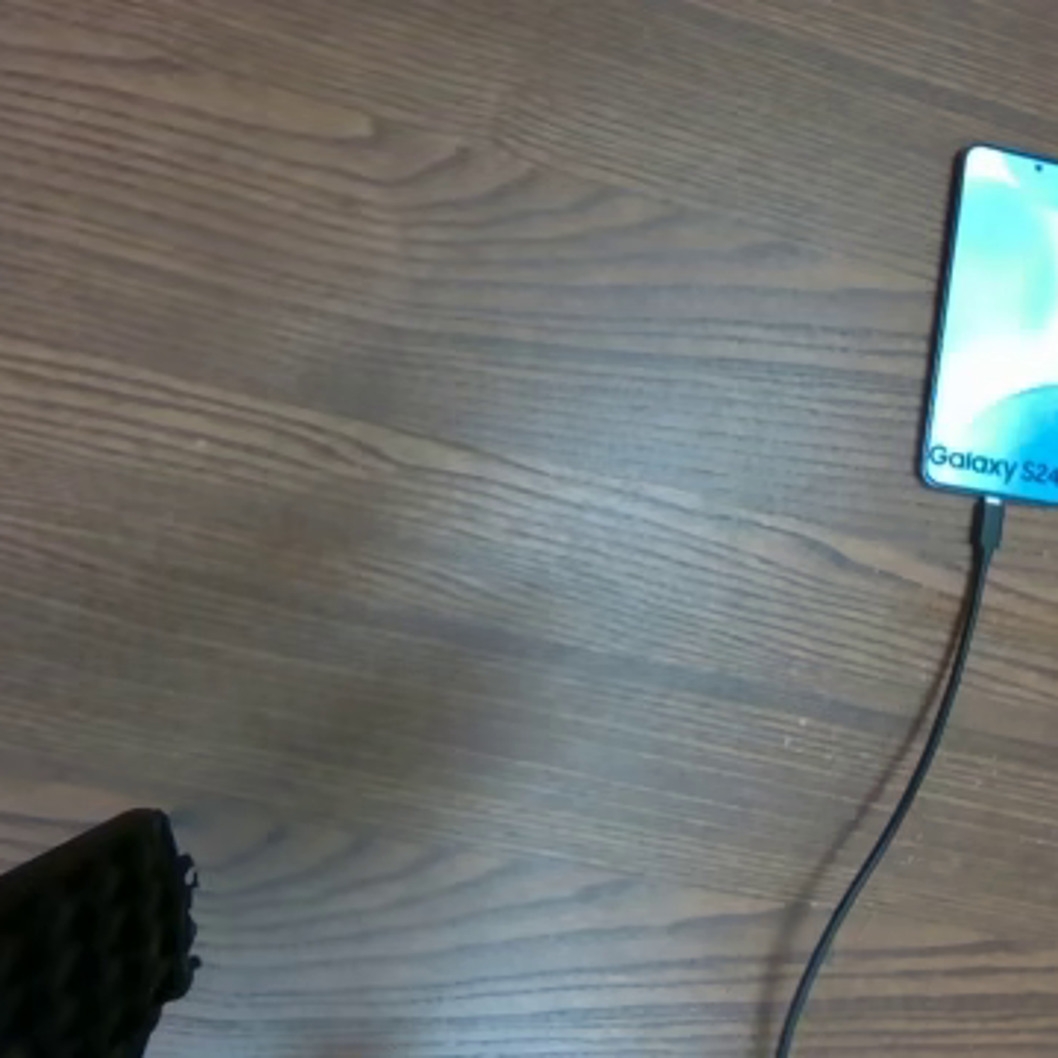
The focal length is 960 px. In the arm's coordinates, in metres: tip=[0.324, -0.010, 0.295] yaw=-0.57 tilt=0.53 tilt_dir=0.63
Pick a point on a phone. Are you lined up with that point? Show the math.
Phone: pixel (1006, 409)
Where the gripper would land: (488, 639)
Offset right in the image ≈ 0.227 m
Offset up in the image ≈ 0.102 m
Image right, in the arm's axes = (cos(yaw), sin(yaw)) = (cos(-0.57), sin(-0.57)) = (0.842, -0.540)
Image up, in the arm's axes = (-sin(yaw), cos(yaw)) = (0.540, 0.842)
Move = offset right × image right + offset up × image up = 0.227 × (0.842, -0.540) + 0.102 × (0.540, 0.842) = (0.246, -0.037) m
New position = tip + move = (0.324, -0.010) + (0.246, -0.037) = (0.570, -0.047) m
Distance to move = √(0.246² + (-0.037)²) = 0.249 m
Lined up (within 0.02 m)? 0.249 ≥ 0.02, so no
